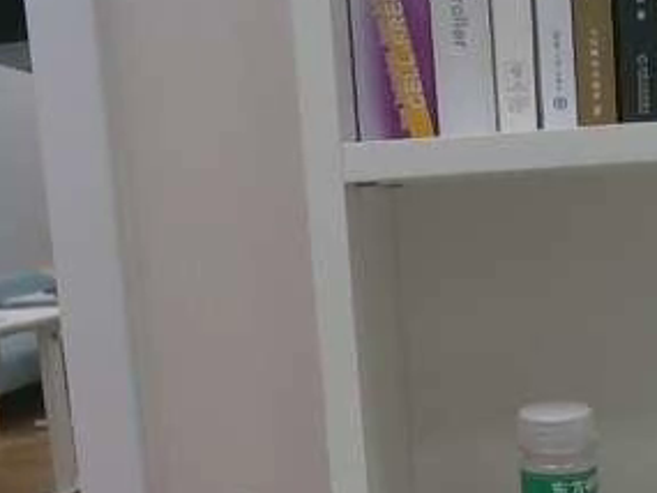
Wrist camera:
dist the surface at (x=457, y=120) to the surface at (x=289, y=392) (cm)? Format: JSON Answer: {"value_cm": 30}
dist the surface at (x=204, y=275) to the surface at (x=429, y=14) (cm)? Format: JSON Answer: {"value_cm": 31}
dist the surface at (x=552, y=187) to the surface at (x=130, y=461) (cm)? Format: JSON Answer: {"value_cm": 38}
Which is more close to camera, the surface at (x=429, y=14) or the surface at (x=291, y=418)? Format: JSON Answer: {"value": "surface at (x=429, y=14)"}
